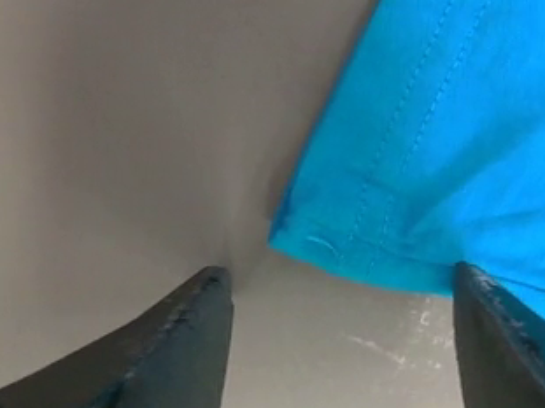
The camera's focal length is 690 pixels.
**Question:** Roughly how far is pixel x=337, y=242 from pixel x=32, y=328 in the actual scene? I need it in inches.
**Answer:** 2.7

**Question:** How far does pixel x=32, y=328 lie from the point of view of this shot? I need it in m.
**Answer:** 0.153

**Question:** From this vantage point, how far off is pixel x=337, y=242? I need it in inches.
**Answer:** 5.7

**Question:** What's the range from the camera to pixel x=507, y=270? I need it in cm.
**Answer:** 14.7

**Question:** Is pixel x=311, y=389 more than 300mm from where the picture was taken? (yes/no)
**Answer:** No.

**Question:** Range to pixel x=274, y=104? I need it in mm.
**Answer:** 138

